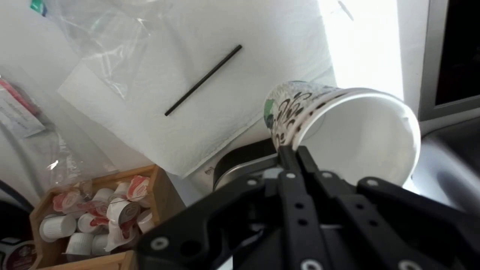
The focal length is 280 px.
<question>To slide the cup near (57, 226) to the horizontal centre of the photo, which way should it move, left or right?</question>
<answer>right</answer>
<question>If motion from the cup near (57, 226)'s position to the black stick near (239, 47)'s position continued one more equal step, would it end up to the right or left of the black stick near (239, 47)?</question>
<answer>right</answer>
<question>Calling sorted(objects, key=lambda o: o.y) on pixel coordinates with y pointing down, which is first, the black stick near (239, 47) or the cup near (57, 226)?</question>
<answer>the black stick</answer>
